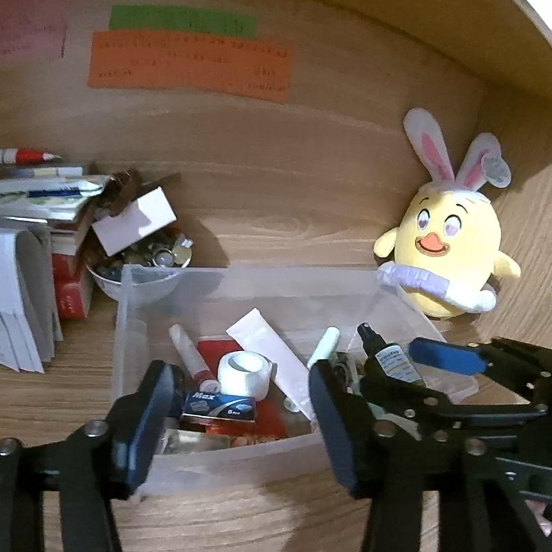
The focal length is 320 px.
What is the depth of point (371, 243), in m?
0.450
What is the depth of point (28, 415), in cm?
19.5
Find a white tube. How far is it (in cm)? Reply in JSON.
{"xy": [196, 367], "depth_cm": 23.3}
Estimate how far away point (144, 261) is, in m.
0.289
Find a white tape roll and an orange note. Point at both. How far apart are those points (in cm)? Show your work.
White tape roll: at (242, 371), depth ≈ 22.0 cm
Orange note: at (127, 59), depth ≈ 23.8 cm
Difference in the image plane ≈ 30.4 cm
Depth difference = 23.8 - 22.0 = 1.8 cm
Distance = sqrt(difference in the image plane^2 + depth difference^2) = sqrt(30.4^2 + 1.8^2) = 30.5 cm
